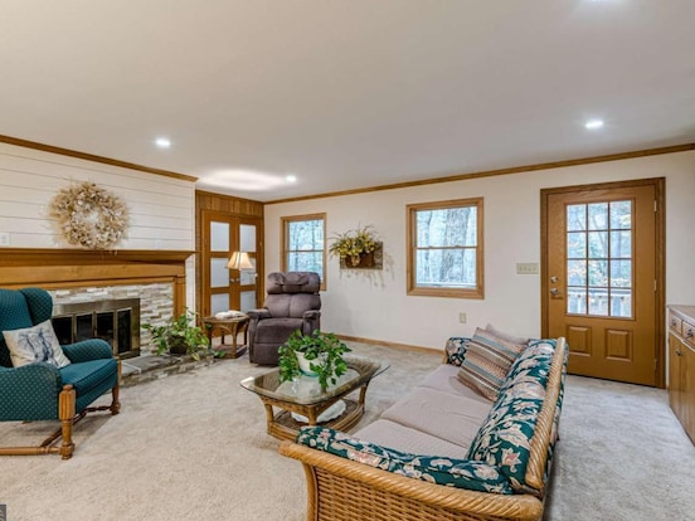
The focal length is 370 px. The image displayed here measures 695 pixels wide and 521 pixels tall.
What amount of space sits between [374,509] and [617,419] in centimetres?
276

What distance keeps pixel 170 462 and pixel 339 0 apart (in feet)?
8.76

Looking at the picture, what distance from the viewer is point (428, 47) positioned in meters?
1.98

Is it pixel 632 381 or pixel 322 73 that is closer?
pixel 322 73

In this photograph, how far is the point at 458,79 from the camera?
2341 mm

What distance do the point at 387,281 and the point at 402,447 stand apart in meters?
3.77

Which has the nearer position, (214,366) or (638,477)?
(638,477)

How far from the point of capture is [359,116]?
9.47 feet

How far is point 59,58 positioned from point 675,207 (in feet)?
16.6

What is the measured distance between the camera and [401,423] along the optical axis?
79.2 inches

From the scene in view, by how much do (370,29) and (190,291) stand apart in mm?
4087

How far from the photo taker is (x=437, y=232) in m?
5.16

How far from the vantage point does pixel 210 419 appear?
9.43ft

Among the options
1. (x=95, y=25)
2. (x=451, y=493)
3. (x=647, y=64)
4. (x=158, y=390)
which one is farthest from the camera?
(x=158, y=390)

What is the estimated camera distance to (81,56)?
6.52ft

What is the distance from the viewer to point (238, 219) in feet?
20.2

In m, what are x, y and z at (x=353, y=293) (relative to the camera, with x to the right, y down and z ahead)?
(0.07, 0.51, 5.77)

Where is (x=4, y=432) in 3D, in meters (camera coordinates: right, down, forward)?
(-2.48, 1.24, 2.57)

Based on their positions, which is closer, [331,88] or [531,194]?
[331,88]

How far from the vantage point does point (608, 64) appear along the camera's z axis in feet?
7.23

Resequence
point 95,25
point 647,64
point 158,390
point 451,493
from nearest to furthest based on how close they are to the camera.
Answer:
point 451,493 < point 95,25 < point 647,64 < point 158,390

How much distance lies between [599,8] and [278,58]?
1.52m

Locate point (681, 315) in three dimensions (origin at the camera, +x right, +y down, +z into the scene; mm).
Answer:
(2461, 405, 2901)
